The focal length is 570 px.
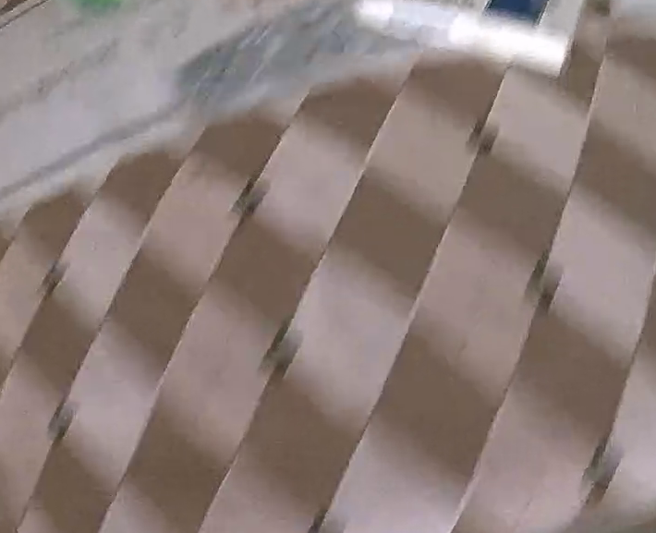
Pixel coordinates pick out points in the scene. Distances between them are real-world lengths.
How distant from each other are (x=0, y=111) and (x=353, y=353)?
323 mm

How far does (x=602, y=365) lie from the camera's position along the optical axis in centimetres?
21.9

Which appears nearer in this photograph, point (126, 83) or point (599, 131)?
point (599, 131)

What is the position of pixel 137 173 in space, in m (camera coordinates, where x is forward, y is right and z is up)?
(0.306, -0.105, 0.056)

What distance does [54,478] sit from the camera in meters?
0.24

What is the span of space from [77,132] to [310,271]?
18.9 cm

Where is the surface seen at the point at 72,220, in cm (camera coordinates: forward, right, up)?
(30.3, -14.3, 3.2)

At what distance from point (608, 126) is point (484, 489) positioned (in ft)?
0.63

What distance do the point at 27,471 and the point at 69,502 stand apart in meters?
0.03

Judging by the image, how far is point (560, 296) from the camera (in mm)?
235

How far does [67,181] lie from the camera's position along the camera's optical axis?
31.7 centimetres

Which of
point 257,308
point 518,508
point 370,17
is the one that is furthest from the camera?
point 370,17

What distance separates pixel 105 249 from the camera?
28.9 centimetres

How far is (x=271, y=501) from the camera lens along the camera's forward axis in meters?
0.22

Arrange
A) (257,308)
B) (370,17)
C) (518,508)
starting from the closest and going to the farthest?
1. (518,508)
2. (257,308)
3. (370,17)

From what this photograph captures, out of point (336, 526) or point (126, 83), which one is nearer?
point (336, 526)

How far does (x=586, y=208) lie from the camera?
0.25 m

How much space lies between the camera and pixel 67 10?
0.40 m

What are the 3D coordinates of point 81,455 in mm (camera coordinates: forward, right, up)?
(246, -120, -86)

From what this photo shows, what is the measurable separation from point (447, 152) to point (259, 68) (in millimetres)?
122

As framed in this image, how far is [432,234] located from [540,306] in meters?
0.06

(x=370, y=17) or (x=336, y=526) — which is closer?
(x=336, y=526)

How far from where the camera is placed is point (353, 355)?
240mm
